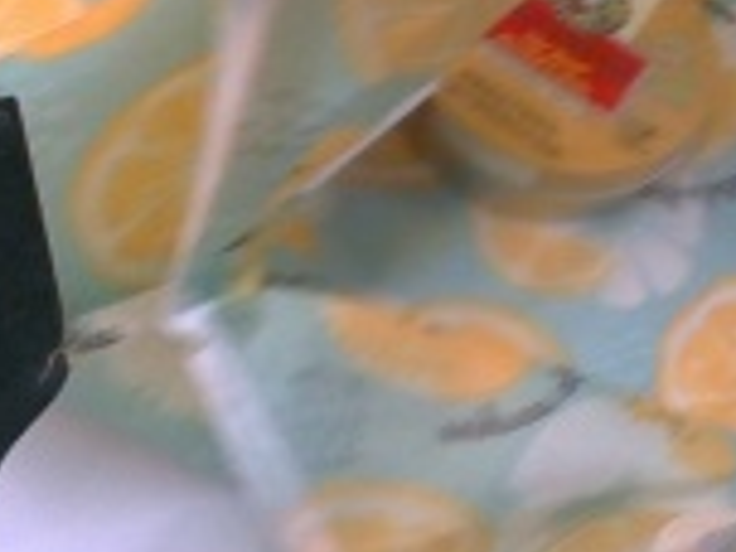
From where this photo was taken, how far away is point [263, 438]?
=> 159 mm
From where this photo was taken, how far away is point [404, 157]?
=> 228 mm
From where this photo was taken, how far away is point [452, 394]?
=> 168 mm
From where this photo was taken, how far away is point [481, 239]?
=> 222 mm
From where this photo was taken, how far away is point [549, 380]?
=> 177 mm
From where this photo was taken, how far away is point [573, 428]?
=> 176 mm
